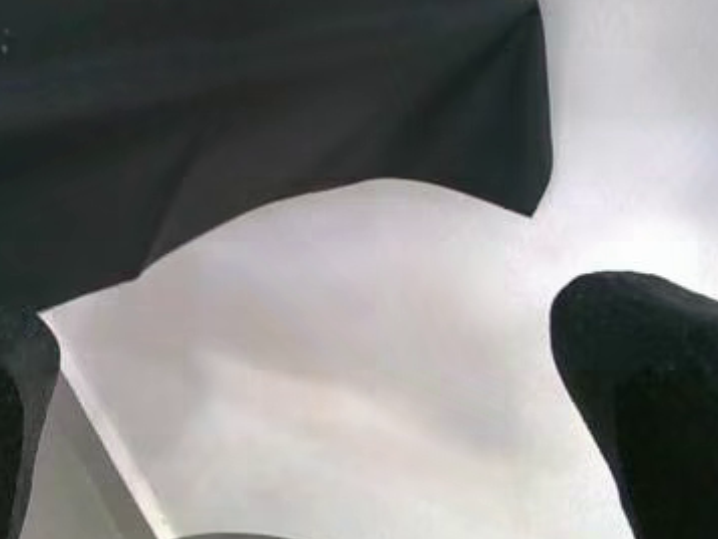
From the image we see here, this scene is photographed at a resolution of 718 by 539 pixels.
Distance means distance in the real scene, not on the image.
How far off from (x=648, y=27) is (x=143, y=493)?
683mm

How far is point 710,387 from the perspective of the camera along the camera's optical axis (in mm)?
79

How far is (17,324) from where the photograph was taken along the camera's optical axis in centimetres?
8.9

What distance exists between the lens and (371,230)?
0.531 metres

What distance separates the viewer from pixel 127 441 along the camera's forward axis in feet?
2.768

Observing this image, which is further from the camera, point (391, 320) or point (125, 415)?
point (125, 415)

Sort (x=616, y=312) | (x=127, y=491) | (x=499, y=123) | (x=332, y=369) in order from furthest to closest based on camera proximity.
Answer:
1. (x=127, y=491)
2. (x=332, y=369)
3. (x=499, y=123)
4. (x=616, y=312)

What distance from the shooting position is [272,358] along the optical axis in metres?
0.644

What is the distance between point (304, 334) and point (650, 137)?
291 millimetres

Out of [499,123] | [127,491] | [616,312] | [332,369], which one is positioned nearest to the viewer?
[616,312]

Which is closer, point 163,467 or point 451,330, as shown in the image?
point 451,330

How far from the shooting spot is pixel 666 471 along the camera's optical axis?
84 mm

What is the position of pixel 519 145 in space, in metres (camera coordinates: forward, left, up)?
(0.440, -0.083, 0.065)

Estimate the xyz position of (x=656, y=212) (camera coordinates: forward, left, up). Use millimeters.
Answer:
(420, -143, 29)

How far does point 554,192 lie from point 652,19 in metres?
0.101

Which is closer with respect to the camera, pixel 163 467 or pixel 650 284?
pixel 650 284

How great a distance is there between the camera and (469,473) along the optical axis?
21.99 inches

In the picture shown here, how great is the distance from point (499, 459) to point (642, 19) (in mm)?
279

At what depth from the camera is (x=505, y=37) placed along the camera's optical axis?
0.398 m

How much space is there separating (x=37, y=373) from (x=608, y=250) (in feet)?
1.280

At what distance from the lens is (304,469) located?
67.5cm

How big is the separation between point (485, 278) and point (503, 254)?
0.069 ft

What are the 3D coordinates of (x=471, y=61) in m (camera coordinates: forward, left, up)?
(0.389, -0.052, 0.097)
